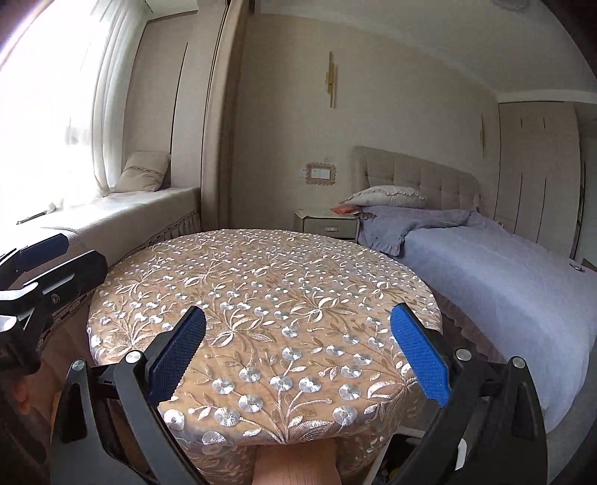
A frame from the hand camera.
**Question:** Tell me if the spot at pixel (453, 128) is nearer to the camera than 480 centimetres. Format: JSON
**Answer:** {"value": true}

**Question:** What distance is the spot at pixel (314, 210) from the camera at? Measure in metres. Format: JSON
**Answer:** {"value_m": 1.985}

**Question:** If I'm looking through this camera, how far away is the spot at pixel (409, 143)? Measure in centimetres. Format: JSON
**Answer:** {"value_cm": 202.0}

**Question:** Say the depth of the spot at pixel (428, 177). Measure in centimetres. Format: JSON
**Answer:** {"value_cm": 206.8}

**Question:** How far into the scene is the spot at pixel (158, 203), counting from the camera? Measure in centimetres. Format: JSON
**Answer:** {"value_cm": 78.0}

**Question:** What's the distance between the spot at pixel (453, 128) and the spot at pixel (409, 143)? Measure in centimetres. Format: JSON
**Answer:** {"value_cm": 80.9}

